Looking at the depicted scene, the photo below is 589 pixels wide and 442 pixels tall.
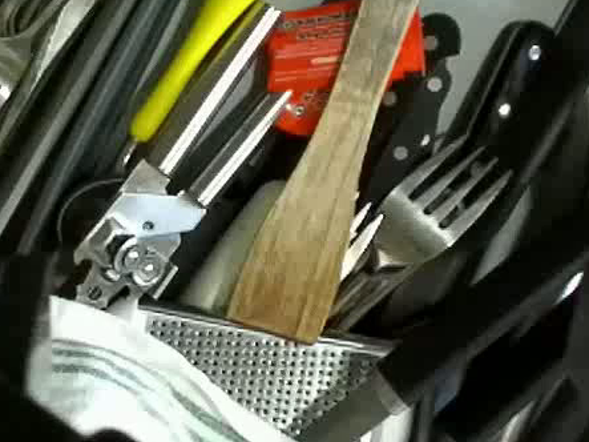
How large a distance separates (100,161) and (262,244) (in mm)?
95

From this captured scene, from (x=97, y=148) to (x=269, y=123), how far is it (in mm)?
90

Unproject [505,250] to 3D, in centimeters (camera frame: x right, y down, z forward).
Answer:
(11.4, 1.6, 56.9)

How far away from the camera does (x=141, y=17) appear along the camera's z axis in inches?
18.73

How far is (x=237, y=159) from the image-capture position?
0.510 m

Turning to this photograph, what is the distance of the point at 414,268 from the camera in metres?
0.556

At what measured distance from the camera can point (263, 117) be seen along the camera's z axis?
51.1 centimetres

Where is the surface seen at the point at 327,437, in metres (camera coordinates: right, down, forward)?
(0.015, 0.109, 0.509)

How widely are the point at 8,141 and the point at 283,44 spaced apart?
5.91 inches

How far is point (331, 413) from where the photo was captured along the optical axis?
1.686 ft

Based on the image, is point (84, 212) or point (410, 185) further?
point (410, 185)

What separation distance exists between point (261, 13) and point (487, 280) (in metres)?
0.173

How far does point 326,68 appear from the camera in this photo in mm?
510

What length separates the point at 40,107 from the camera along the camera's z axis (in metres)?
0.487

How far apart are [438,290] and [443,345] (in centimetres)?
6.5

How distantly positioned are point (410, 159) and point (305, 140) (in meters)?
0.059

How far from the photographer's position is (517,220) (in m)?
0.569

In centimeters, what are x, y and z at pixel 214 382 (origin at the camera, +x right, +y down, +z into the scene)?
(-4.3, 8.4, 51.3)

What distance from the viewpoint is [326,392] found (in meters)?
0.524

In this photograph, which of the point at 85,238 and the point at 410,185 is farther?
the point at 410,185
